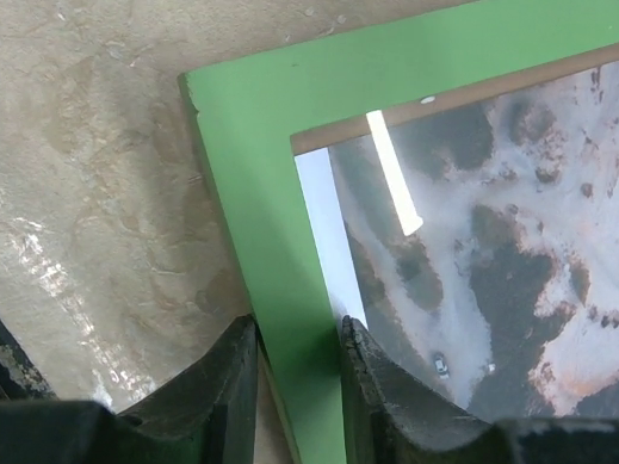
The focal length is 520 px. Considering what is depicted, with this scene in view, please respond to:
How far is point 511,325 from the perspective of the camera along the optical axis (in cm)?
18.0

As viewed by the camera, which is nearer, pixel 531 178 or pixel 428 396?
pixel 428 396

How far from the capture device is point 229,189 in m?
0.128

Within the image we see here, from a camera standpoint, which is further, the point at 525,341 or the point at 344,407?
the point at 525,341

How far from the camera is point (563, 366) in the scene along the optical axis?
0.192 metres

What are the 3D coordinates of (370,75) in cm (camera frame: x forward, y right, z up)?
(13.3, 1.5, 4.0)

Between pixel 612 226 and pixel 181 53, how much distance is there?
156 millimetres

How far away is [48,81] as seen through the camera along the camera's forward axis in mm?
138

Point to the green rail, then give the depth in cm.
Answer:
(271, 186), 13.1 cm

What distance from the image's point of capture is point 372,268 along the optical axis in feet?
0.518

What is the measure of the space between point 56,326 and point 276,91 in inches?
3.72

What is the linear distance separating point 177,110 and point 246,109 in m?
0.032

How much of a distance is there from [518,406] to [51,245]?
168 millimetres

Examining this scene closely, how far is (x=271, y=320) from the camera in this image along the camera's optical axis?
0.445 ft

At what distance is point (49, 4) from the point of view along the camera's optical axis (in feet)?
0.439

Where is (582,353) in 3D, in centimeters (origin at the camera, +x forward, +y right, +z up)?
(19.3, 10.3, -4.6)

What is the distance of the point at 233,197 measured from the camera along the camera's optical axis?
0.129m

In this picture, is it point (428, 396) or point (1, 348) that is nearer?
point (428, 396)
